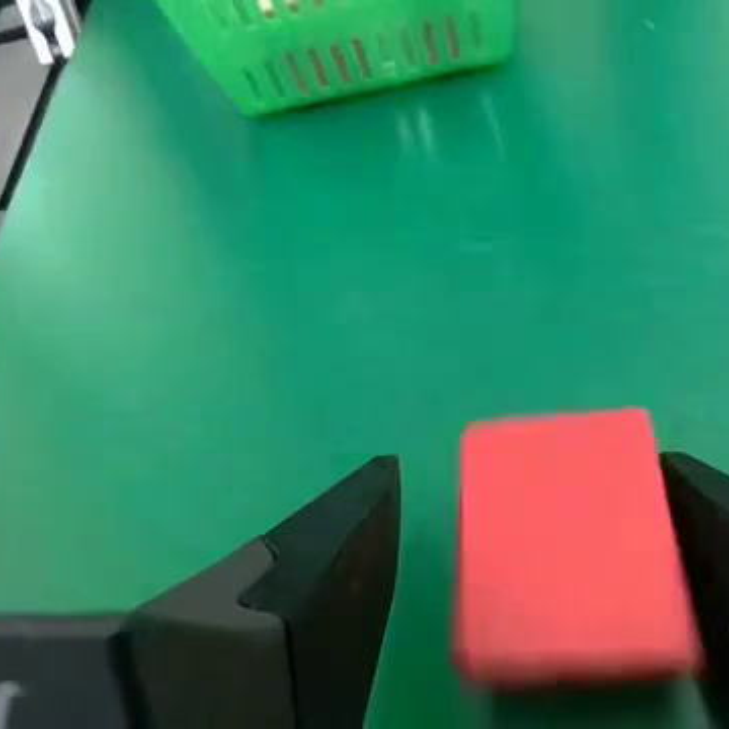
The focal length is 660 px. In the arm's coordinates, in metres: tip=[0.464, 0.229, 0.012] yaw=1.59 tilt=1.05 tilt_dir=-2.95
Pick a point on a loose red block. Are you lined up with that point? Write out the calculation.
Loose red block: at (572, 545)
Where the gripper would land if lowered straight down: (525, 480)
Gap right in the image ≈ 0.008 m
Gap up in the image ≈ -0.017 m
Image right, in the arm's axes = (cos(yaw), sin(yaw)) = (cos(1.59), sin(1.59)) = (-0.019, 1.000)
Image up, in the arm's axes = (-sin(yaw), cos(yaw)) = (-1.000, -0.019)
Move = gap right × image right + gap up × image up = 0.008 × (-0.019, 1.000) + (-0.017) × (-1.000, -0.019) = (0.017, 0.008) m
Target = tip + move = (0.464, 0.229) + (0.017, 0.008) = (0.481, 0.237) m
Distance to move = √(0.017² + 0.008²) = 0.019 m
Lined up (within 0.02 m)? 0.019 < 0.02, so yes
